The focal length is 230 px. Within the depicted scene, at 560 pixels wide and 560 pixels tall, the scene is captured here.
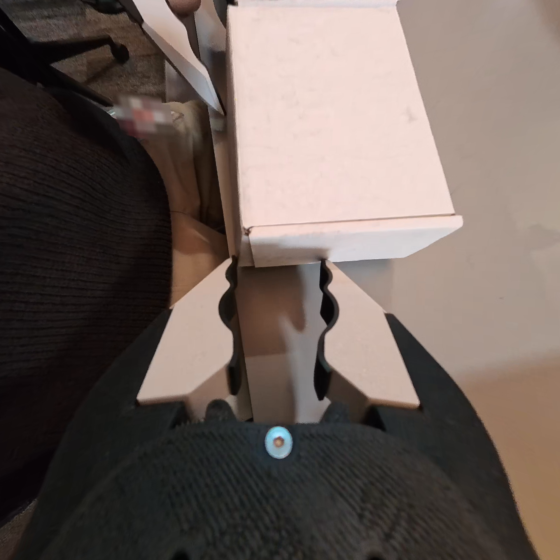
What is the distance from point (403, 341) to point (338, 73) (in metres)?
0.148

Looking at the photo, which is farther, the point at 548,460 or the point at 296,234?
the point at 548,460

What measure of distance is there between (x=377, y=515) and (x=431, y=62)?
0.322 m

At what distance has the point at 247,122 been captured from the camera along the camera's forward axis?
122 millimetres

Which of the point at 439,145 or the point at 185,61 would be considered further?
the point at 439,145

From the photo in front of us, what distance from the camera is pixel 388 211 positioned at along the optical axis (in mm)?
115

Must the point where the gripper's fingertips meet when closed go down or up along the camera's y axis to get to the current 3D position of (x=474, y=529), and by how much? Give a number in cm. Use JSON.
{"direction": "down", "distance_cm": 5.6}

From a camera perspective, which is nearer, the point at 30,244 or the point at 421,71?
the point at 30,244

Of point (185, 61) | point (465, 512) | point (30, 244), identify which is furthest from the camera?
point (185, 61)

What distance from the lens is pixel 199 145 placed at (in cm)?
29.3

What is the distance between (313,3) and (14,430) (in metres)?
0.312

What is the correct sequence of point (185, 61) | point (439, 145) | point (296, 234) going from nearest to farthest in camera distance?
point (296, 234)
point (185, 61)
point (439, 145)

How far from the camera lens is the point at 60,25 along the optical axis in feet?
3.801

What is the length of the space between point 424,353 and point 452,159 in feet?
0.644

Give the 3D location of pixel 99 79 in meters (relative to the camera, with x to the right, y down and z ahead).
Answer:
(-0.835, -0.928, 1.088)

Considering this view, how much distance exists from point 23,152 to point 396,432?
0.232 metres

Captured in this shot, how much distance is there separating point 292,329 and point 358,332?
8.3 centimetres

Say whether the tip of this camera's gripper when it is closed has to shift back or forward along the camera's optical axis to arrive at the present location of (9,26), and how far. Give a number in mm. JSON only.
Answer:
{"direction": "forward", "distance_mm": 535}

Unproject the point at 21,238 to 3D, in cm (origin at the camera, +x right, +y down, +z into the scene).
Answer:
(-15.2, -2.4, 13.8)

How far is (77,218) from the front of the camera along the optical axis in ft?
0.541

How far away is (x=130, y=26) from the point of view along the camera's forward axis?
1172 mm

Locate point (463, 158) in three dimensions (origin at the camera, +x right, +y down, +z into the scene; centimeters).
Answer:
(15.2, -10.1, 19.4)

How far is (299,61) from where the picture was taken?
0.133 metres

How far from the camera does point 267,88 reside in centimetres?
12.8

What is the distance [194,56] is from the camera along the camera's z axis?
161 millimetres

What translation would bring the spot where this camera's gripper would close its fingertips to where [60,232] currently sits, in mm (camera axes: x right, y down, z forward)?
(-145, -17, 3)

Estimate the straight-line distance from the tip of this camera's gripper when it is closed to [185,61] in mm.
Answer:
151
